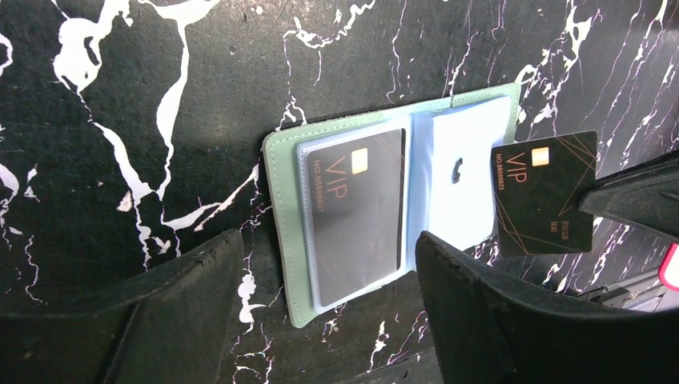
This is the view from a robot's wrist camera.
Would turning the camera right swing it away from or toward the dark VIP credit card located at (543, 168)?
Toward
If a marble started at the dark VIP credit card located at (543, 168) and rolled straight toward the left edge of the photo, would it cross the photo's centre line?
Yes
